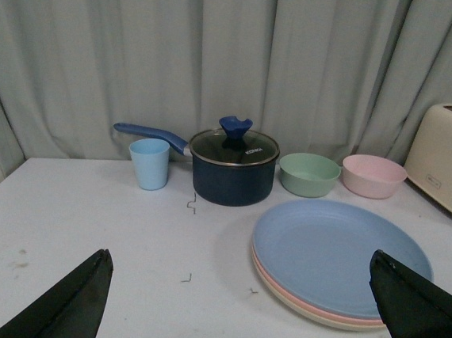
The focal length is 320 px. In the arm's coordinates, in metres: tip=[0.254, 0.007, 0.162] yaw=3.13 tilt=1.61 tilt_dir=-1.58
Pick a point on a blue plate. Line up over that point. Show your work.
Blue plate: at (337, 253)
Going straight down, the gripper lands: below the picture
Offset right in the picture ~ 0.191 m
Offset up in the picture ~ 0.281 m
Picture right, in the arm's axes = (cos(yaw), sin(yaw)) = (cos(3.13), sin(3.13)) = (-1.000, 0.012)
Picture up, in the arm's axes = (-sin(yaw), cos(yaw)) = (-0.012, -1.000)
Move = offset right * picture right + offset up * picture up = 0.191 * (-1.000, 0.012) + 0.281 * (-0.012, -1.000) = (-0.194, -0.279) m
Target = tip + move = (0.254, 0.007) + (-0.194, -0.279) = (0.060, -0.272) m
Distance to move = sqrt((-0.194)**2 + (-0.279)**2) = 0.340 m
Already lined up (within 0.02 m)? 0.340 >= 0.02, so no
